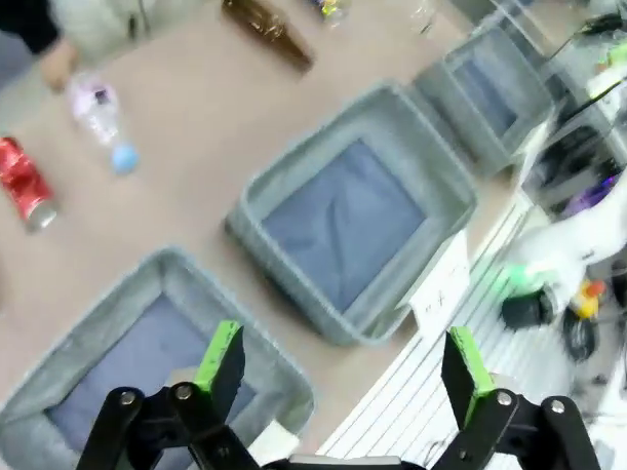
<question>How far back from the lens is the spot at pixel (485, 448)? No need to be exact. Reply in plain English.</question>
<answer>The picture puts the spot at pixel (485, 448) at a depth of 7 centimetres.</answer>
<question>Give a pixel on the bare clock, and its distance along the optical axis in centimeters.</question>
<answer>I can't see the bare clock here.</answer>
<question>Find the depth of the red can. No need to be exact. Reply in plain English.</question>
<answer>The estimated depth of the red can from the camera is 35 centimetres.</answer>
